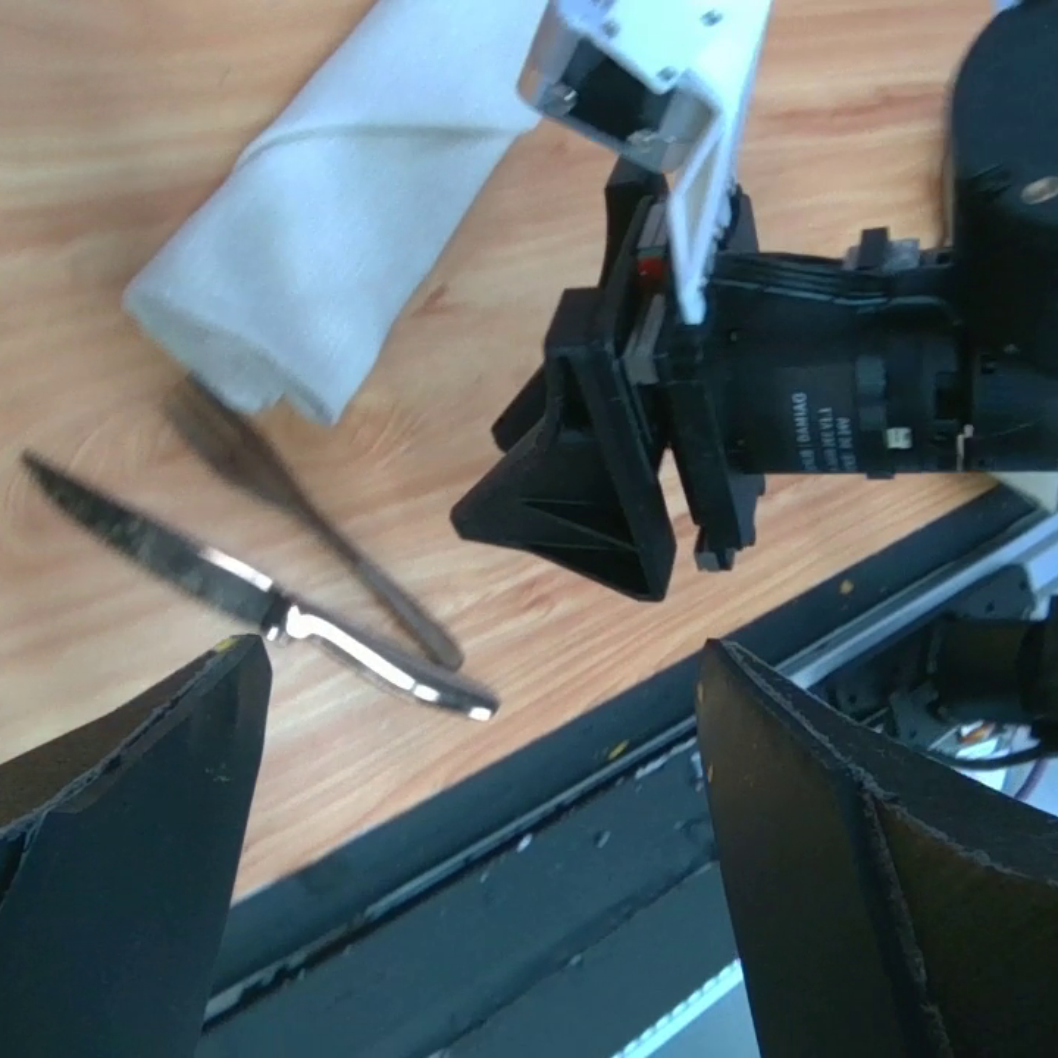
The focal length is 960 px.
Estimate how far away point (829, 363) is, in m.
0.23
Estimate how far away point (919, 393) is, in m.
0.22
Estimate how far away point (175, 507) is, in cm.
36.7
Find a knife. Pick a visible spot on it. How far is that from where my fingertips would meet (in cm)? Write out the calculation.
Where the fingertips would meet: pixel (482, 660), depth ~ 14.9 cm
Knife: pixel (196, 567), depth ~ 36.6 cm
Ahead = object depth - fingertip depth = 36.6 - 14.9 = 21.7 cm
Right of the fingertips ~ -11.1 cm
Down from the fingertips ~ -0.8 cm
Distance = sqrt(ahead**2 + right**2 + down**2) = sqrt(21.7**2 + (-11.1)**2 + (-0.8)**2) = 24.4 cm
